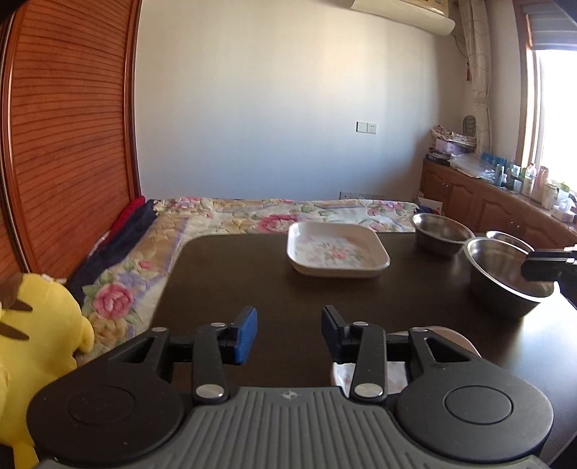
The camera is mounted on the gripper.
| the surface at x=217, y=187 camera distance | 202cm |
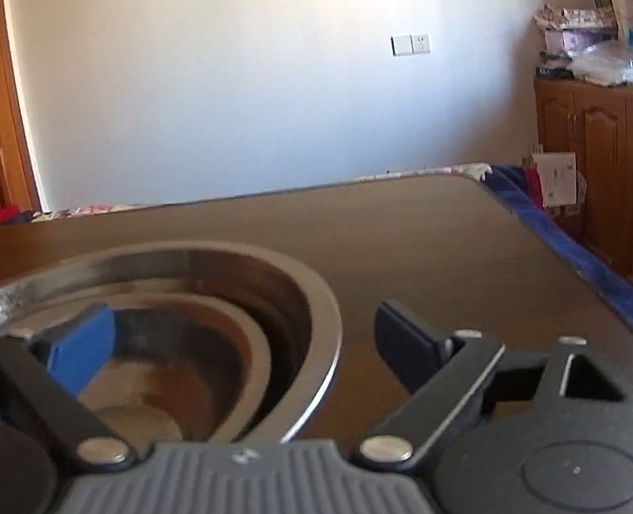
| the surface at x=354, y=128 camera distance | 205cm |
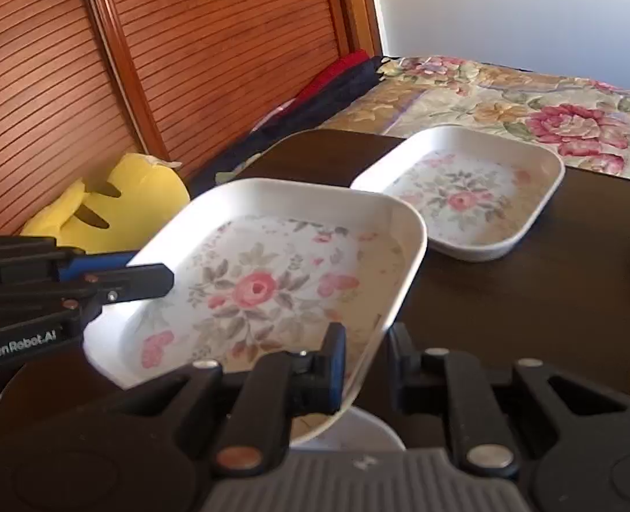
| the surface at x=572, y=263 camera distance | 24cm |
